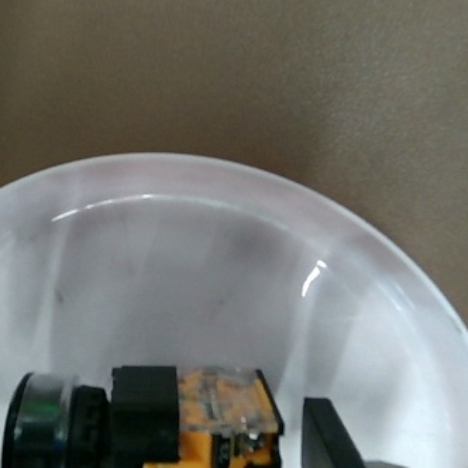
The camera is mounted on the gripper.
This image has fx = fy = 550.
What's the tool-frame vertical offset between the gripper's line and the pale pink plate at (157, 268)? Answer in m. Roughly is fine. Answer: 0.04 up
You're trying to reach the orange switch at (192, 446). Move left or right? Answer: right
